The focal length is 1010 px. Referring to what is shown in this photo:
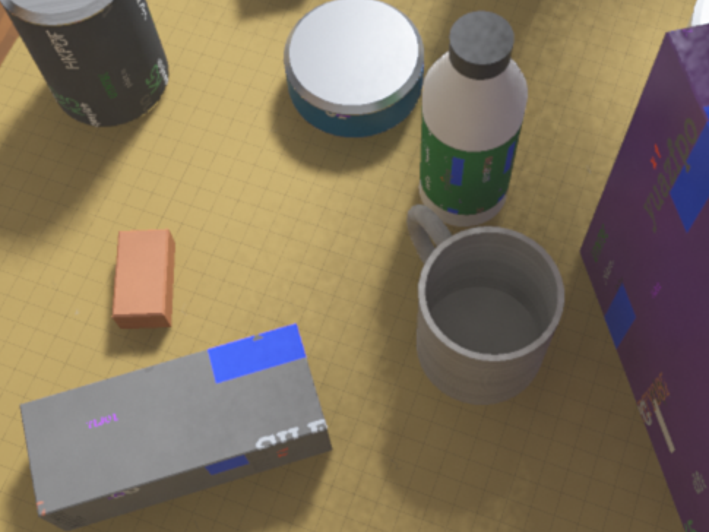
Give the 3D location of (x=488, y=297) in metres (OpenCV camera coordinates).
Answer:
(0.076, 0.018, 0.570)

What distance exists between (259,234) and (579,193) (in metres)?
0.192

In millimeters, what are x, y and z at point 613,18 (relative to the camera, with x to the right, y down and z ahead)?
(167, -160, 649)

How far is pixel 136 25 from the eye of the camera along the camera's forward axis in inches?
22.46

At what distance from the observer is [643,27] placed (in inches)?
25.40

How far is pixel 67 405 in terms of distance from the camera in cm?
51.1

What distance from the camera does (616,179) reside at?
49.1 centimetres

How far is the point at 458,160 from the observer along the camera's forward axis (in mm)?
524

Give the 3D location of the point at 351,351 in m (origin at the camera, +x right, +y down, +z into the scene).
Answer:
(-0.002, 0.048, 0.565)

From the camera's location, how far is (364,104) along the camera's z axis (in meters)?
0.589

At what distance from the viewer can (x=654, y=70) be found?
41.4cm

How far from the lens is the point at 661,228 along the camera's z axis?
1.470ft

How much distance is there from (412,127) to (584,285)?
0.144m

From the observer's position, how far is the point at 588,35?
64.4cm
